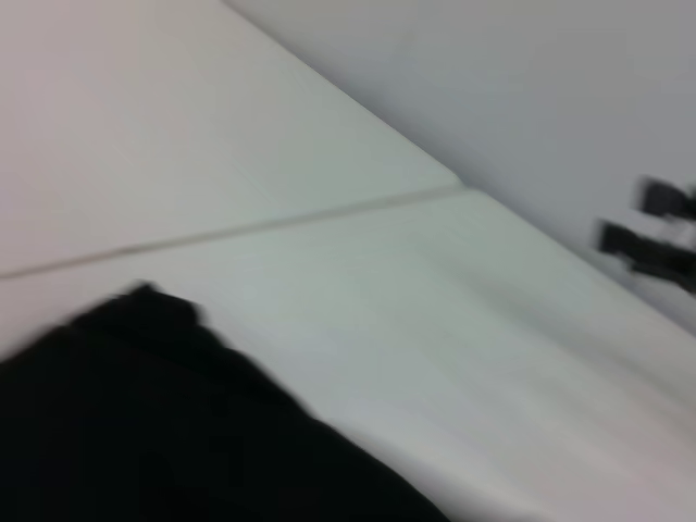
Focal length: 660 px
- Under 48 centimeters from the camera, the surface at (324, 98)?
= no
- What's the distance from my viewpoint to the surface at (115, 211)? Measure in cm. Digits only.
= 41.7
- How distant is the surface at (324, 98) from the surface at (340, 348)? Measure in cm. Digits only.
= 45.1
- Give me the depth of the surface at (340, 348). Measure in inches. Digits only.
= 15.8
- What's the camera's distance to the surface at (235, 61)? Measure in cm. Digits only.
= 74.6
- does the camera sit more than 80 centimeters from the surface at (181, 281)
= no
